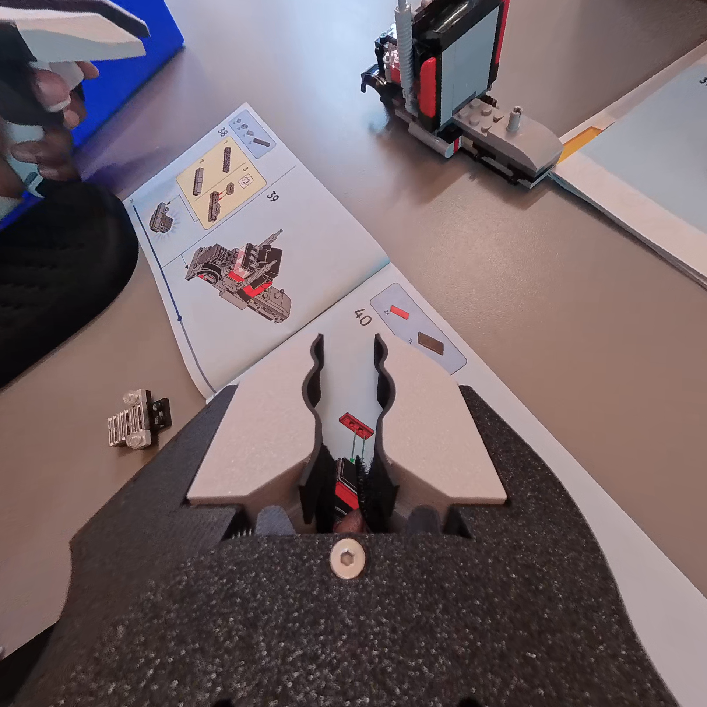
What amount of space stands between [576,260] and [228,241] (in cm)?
19.7

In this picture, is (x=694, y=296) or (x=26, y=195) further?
(x=26, y=195)

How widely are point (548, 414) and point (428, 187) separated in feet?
0.438

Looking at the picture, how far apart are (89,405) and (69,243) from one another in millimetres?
119

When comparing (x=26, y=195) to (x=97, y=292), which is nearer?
(x=97, y=292)

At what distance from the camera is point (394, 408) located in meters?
0.086

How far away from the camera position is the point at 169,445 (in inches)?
2.92

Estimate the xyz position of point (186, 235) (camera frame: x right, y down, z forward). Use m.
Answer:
(-0.117, -0.083, 0.207)

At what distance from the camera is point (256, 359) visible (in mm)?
163

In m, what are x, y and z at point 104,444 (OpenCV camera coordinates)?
(-0.145, 0.053, 0.173)

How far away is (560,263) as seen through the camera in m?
0.138

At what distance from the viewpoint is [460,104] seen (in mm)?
155

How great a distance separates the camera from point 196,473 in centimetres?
6.7

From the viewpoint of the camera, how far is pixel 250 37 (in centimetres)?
26.3

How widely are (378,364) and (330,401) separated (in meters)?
0.034

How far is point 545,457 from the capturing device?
0.383 feet

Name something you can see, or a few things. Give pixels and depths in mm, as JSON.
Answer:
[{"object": "open instruction booklet", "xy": [267, 229], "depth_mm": 190}, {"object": "blue bin", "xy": [126, 76], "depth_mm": 271}]

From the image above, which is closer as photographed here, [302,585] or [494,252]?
[302,585]
